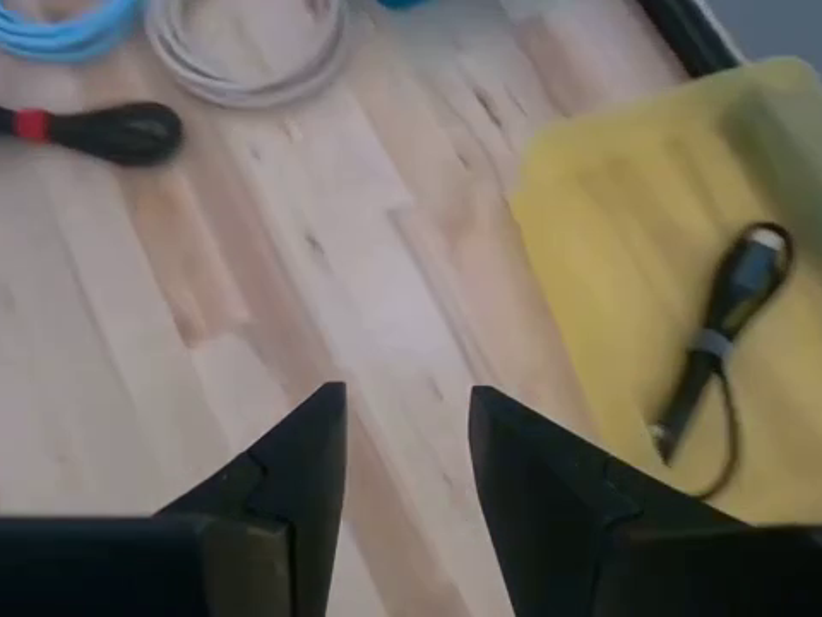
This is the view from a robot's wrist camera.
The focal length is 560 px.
distance, fingertips to the yellow tray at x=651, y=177 (cm): 35.5
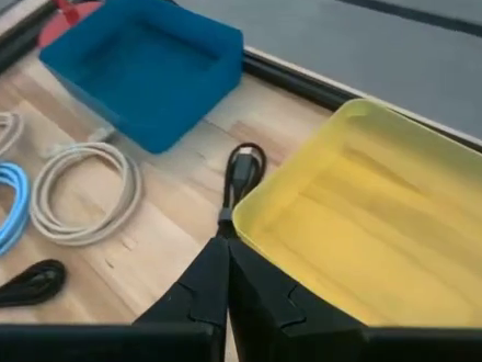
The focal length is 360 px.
distance, fingertips to the yellow tray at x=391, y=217 (cm): 30.1
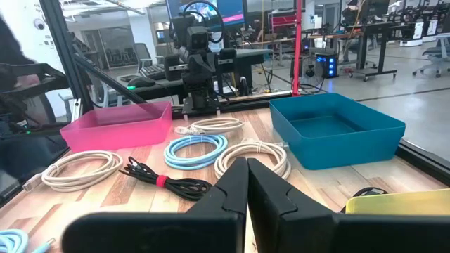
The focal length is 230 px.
distance, fingertips to the yellow tray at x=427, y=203 (cm): 25.5
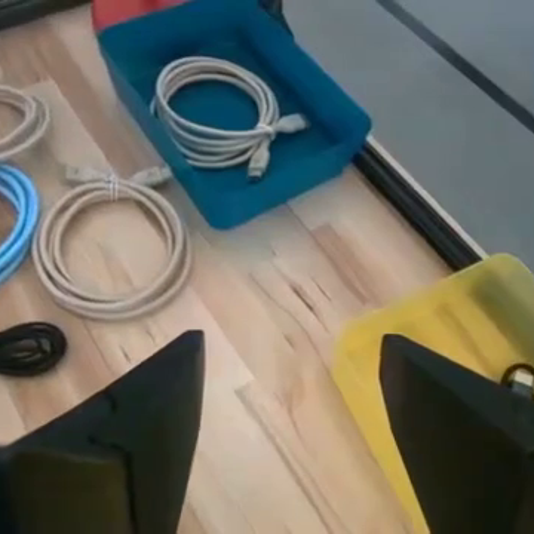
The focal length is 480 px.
distance, fingertips to the yellow bin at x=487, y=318 (cm): 40.6
